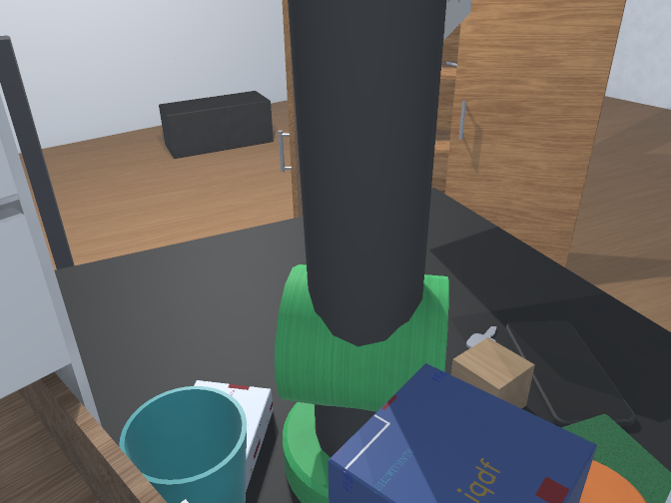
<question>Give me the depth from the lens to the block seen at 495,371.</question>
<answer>The camera is separated from the block seen at 495,371 by 48.4 cm.</answer>
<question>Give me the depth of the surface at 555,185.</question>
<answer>The camera is separated from the surface at 555,185 by 172.6 cm.</answer>
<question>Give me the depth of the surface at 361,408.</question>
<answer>The camera is separated from the surface at 361,408 by 37.7 cm.</answer>
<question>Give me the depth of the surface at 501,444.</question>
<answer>The camera is separated from the surface at 501,444 by 20.4 cm.</answer>
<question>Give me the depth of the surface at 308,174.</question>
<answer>The camera is separated from the surface at 308,174 by 30.1 cm.</answer>
